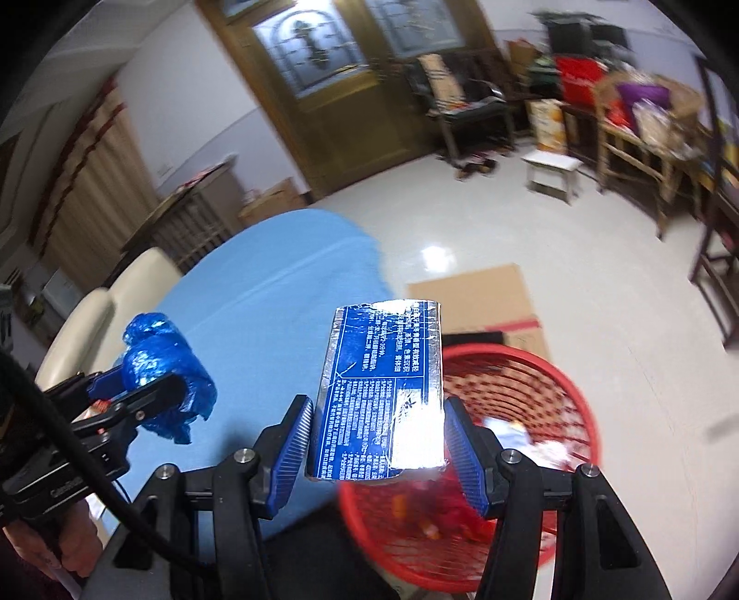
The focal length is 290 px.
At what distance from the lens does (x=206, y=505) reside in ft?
0.20

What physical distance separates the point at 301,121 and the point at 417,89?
1043mm

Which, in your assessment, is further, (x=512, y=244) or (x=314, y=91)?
(x=314, y=91)

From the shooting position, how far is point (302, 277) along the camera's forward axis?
0.40m

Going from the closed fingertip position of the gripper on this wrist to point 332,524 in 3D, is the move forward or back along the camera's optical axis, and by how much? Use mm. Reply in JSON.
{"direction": "forward", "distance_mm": 105}

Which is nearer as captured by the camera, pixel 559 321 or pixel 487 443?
pixel 487 443

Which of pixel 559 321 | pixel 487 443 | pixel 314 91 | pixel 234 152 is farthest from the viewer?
pixel 234 152

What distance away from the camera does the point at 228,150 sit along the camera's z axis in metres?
2.01

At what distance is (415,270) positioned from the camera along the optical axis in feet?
4.33

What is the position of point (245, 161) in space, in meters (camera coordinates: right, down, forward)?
(-1.206, -1.529, 2.129)

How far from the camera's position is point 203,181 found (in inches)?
67.44

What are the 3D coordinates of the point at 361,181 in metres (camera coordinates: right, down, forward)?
(-0.120, -1.392, 2.488)

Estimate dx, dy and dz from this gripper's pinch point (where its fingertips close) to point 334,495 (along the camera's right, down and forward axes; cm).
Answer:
(-3.9, 12.5, 10.4)

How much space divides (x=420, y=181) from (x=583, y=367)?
1789 mm

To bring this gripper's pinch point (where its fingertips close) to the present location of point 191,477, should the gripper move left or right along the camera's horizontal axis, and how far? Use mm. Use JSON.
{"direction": "left", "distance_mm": 58}

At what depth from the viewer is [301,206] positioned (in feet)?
7.84

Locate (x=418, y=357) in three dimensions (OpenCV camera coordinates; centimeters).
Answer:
(2.0, 1.4, 12.6)

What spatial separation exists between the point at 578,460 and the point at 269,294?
0.45 metres

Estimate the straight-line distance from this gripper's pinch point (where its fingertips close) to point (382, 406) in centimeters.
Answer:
1.6

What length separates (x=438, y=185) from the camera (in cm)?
181.3

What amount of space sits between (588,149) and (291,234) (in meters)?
1.95

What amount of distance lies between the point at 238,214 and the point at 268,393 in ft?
7.73

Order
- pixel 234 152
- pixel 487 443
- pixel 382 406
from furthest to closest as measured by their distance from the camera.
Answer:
1. pixel 234 152
2. pixel 382 406
3. pixel 487 443

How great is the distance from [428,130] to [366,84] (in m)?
0.73

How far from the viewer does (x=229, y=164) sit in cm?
207.6

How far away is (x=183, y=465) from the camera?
26.2cm

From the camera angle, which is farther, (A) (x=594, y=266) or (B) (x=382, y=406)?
(A) (x=594, y=266)
